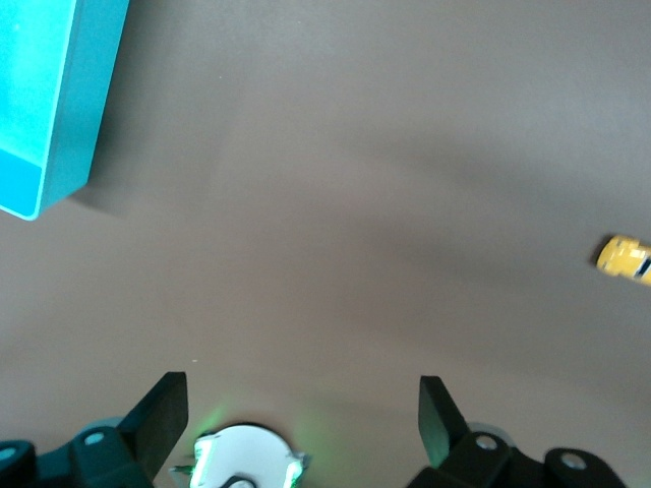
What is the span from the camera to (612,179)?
47.0 cm

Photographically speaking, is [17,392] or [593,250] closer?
[593,250]

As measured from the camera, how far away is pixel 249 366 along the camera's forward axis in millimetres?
620

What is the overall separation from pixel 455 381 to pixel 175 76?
1.877 ft

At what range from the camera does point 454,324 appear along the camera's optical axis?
565mm

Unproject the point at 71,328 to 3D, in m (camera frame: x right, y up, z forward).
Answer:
(-0.404, -0.127, 0.614)

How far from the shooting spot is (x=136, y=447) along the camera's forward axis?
113 mm

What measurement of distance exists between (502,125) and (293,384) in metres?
0.477

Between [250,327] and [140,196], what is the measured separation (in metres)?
0.240

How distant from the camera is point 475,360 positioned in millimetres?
589

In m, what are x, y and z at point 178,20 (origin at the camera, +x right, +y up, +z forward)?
(-0.166, 0.251, 0.431)

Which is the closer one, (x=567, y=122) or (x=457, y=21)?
(x=457, y=21)

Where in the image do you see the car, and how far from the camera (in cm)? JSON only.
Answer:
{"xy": [626, 257], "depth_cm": 48.3}

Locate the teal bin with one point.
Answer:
(51, 102)

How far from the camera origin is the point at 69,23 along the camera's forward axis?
348 mm

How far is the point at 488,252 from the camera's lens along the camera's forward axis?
20.38 inches

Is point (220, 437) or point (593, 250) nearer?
point (593, 250)

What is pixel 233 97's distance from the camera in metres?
0.460

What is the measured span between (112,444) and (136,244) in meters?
0.494
